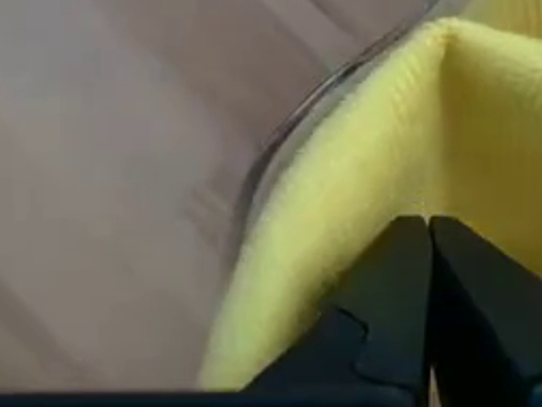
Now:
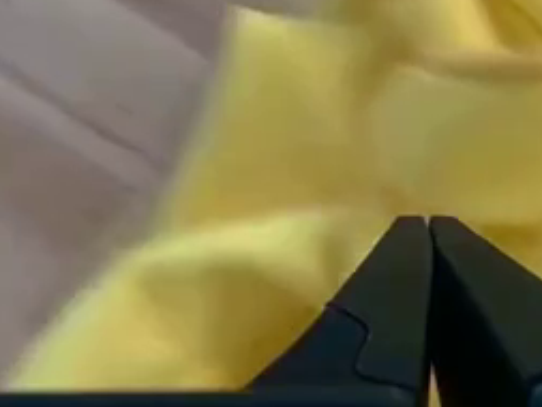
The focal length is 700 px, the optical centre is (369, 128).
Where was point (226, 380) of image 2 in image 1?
hidden
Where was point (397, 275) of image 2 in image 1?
on the gripper
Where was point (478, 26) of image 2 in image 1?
out of view
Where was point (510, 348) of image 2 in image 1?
on the gripper
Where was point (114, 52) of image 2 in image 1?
out of view
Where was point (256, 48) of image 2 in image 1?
out of view
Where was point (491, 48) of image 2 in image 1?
out of view
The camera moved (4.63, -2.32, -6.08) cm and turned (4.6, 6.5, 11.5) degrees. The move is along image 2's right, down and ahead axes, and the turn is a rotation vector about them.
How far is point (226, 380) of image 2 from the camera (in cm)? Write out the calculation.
Same point in image 1: hidden, so can't triangulate
Estimated depth ≈ 15.7 cm
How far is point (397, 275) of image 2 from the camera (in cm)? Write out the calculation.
Same point in image 1: it moves with the camera, so can't triangulate
Estimated depth ≈ 8.2 cm
